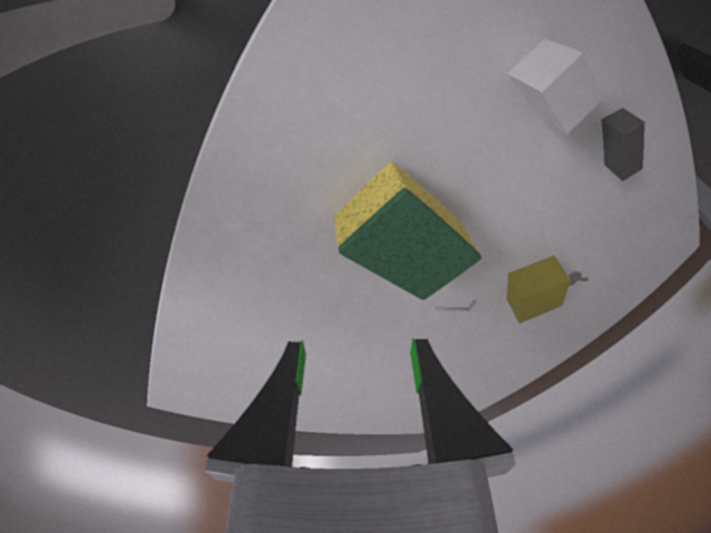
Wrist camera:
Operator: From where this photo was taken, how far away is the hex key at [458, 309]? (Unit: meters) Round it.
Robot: Approx. 0.35 m
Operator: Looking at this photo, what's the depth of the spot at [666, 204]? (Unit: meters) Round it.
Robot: Approx. 0.27 m
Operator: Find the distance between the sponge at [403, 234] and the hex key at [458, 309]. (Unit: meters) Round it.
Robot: Approx. 0.18 m
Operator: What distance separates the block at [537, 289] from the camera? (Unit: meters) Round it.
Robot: Approx. 0.29 m
